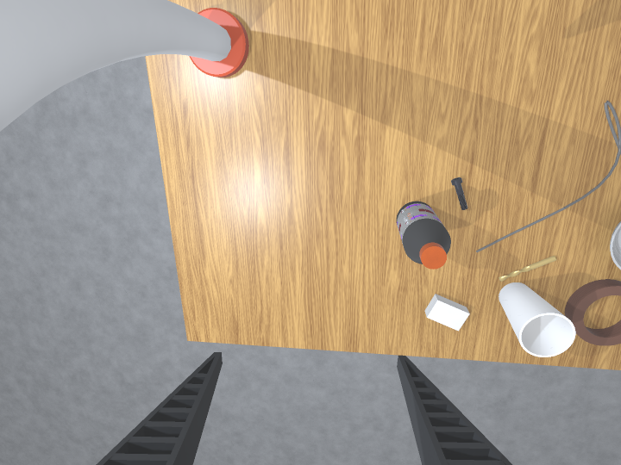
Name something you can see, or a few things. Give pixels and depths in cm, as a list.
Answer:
- cup (542, 329): 55.4 cm
- bolt (460, 192): 55.6 cm
- bottle (423, 235): 46.4 cm
- block (447, 312): 61.2 cm

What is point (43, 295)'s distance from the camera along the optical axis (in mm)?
1618

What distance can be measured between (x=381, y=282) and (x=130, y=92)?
1.144 m

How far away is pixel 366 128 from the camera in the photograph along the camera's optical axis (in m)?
0.556

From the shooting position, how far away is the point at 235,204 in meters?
0.624

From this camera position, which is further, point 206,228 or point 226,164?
point 206,228

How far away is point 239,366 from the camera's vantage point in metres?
1.601

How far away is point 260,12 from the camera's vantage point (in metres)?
0.524

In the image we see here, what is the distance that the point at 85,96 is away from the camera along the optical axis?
130.4 cm

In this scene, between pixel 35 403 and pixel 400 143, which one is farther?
pixel 35 403

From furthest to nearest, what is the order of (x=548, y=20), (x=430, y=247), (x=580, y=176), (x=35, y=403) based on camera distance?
(x=35, y=403)
(x=580, y=176)
(x=548, y=20)
(x=430, y=247)

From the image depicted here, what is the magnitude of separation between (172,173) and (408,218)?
0.394 meters

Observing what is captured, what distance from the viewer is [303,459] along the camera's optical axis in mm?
1728

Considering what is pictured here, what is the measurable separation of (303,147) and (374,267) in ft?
0.768

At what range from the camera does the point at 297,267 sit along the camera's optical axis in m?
0.646

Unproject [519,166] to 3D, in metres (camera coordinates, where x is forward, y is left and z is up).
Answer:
(0.545, -0.311, 0.098)

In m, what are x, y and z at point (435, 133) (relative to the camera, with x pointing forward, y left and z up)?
(0.546, -0.186, 0.147)

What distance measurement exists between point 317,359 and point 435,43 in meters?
1.306
